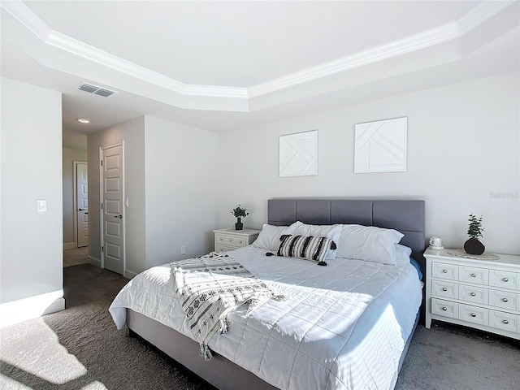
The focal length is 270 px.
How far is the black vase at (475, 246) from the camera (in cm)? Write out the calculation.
Opposite edges: (463, 247), (485, 247)
Real size: about 19.6 cm
Size in pixels = 485 - 463 = 22 px
Distance from the camera = focal length * real size / size in pixels = 270 * 19.6 / 22 = 240.5 cm
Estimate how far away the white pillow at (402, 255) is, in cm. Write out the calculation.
Opposite edges: (402, 245), (402, 265)
Real size: about 20.2 cm
Size in pixels = 265 - 245 = 20 px
Distance from the camera = focal length * real size / size in pixels = 270 * 20.2 / 20 = 272.7 cm
